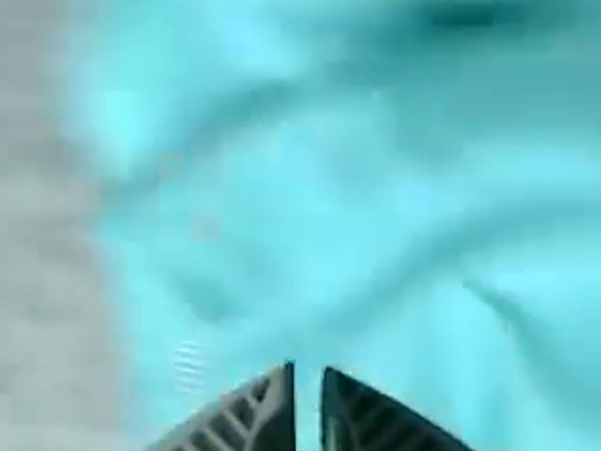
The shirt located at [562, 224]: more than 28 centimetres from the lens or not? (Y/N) N
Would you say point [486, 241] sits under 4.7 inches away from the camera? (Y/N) N
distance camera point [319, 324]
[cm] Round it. The camera is 21 centimetres from point [319, 324].
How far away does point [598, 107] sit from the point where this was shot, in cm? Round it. The camera is 18 centimetres from point [598, 107].
